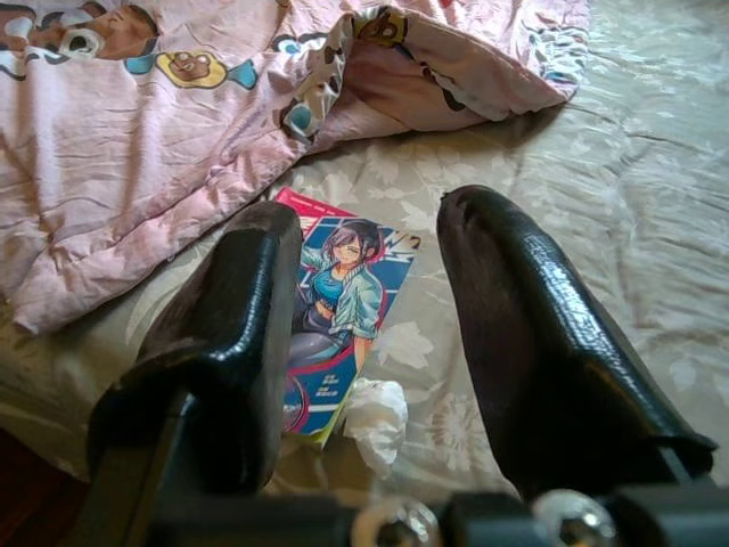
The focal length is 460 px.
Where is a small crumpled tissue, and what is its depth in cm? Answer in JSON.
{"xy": [376, 422], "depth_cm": 32.6}
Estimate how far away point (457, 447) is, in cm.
33.5
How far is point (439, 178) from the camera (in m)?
0.522
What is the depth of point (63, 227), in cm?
37.4
